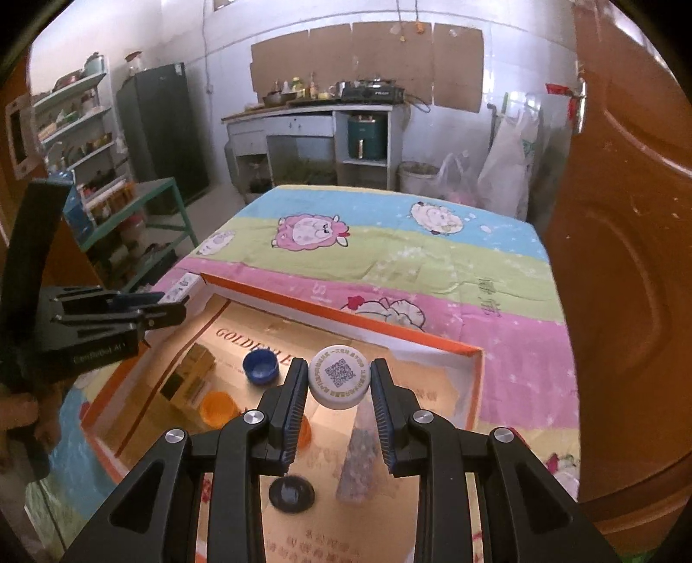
does the blue cap at (260, 366) sit closer to the lens than the point at (295, 241) does yes
What's the depth to the point at (359, 134)? Roughly is fine. Answer in a sentence. Seen from the camera, the point at (359, 134) lies at a depth of 140 centimetres.
Give me the depth of the black round lid at (290, 493). Roughly is fine. Answer in a sentence. From the lens, the black round lid at (290, 493) is about 14 centimetres away.
For this image, determine the depth of the orange cap at (218, 409). Roughly is fine. Answer in a sentence. Along the camera's viewing axis, the orange cap at (218, 409) is 18 centimetres out.
Which is further into the scene, the white bottle cap at (338, 376) or the point at (273, 178)? Answer in a sentence. In terms of distance to the camera, between the white bottle cap at (338, 376) and the point at (273, 178) the larger belongs to the point at (273, 178).
